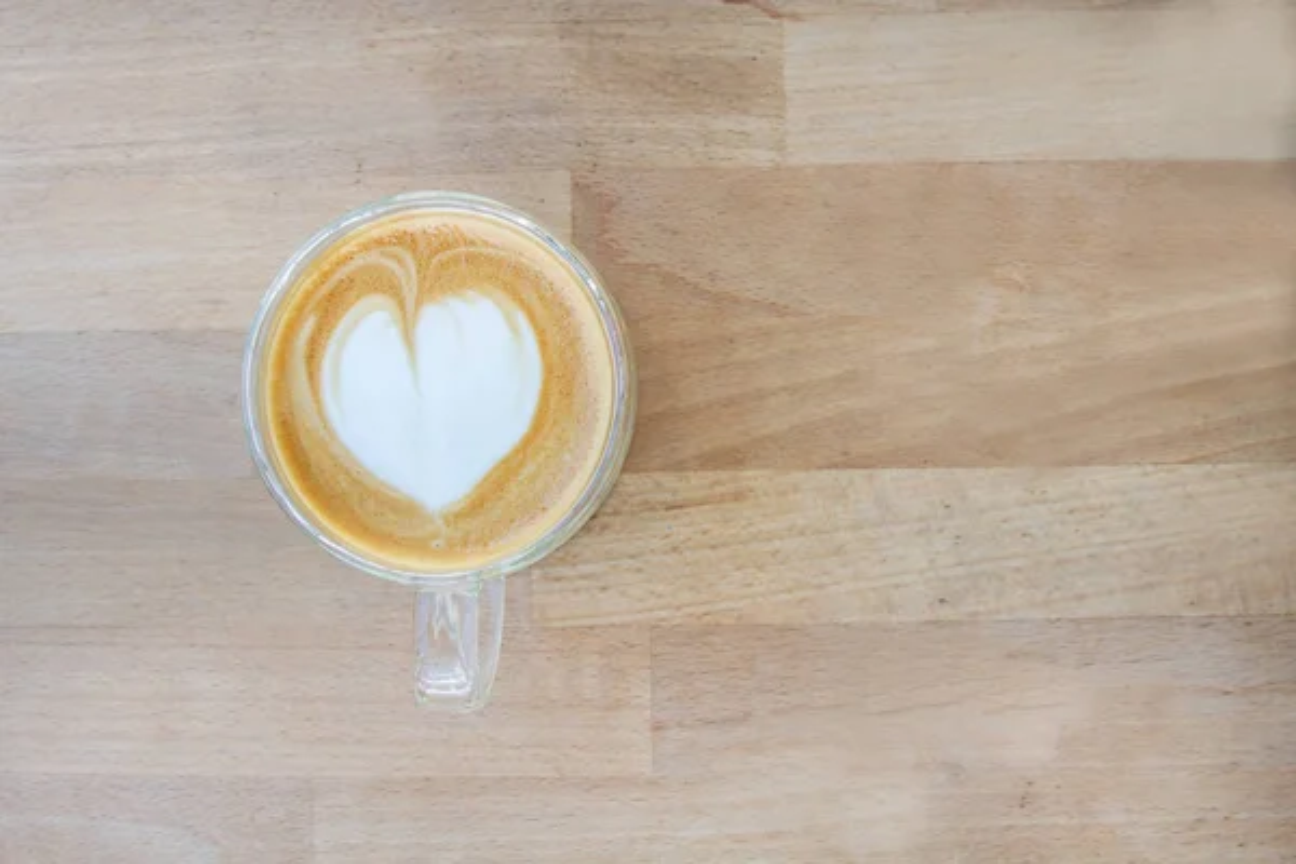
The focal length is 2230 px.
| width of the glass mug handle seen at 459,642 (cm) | 2.0 |
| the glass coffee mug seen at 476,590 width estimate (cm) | 8.6 |
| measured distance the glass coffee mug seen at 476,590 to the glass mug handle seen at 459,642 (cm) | 1.3 |
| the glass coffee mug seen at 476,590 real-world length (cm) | 12.3 |
